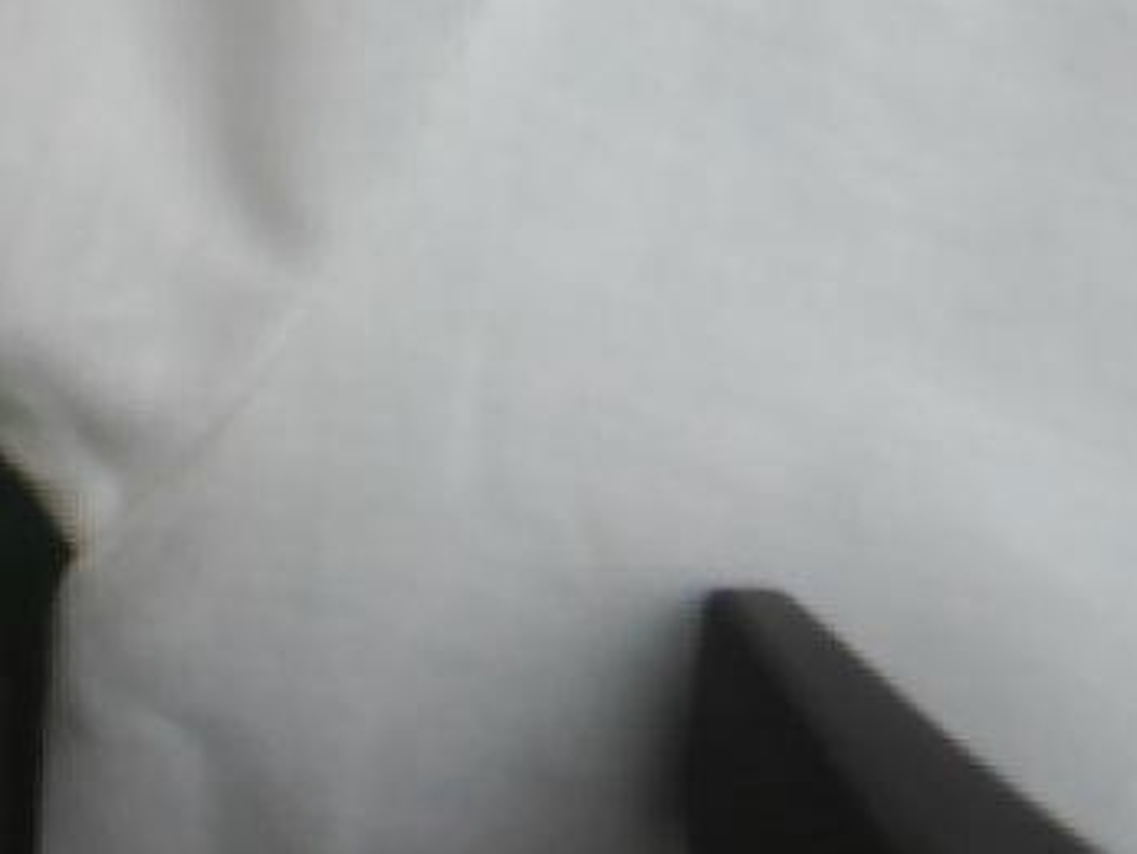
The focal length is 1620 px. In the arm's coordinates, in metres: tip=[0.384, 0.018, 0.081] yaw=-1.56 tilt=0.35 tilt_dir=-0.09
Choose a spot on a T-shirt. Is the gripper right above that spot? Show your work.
T-shirt: pixel (629, 133)
Going straight down, the gripper lands at: (373, 706)
Offset right in the image ≈ 0.019 m
Offset up in the image ≈ 0.043 m
Image right, in the arm's axes = (cos(yaw), sin(yaw)) = (cos(-1.56), sin(-1.56)) = (0.011, -1.000)
Image up, in the arm's axes = (-sin(yaw), cos(yaw)) = (1.000, 0.011)
Move = offset right × image right + offset up × image up = 0.019 × (0.011, -1.000) + 0.043 × (1.000, 0.011) = (0.043, -0.019) m
Goal = tip + move = (0.384, 0.018) + (0.043, -0.019) = (0.427, -0.001) m
Distance to move = √(0.043² + (-0.019)²) = 0.047 m
Lined up (within 0.02 m)? 0.047 ≥ 0.02, so no
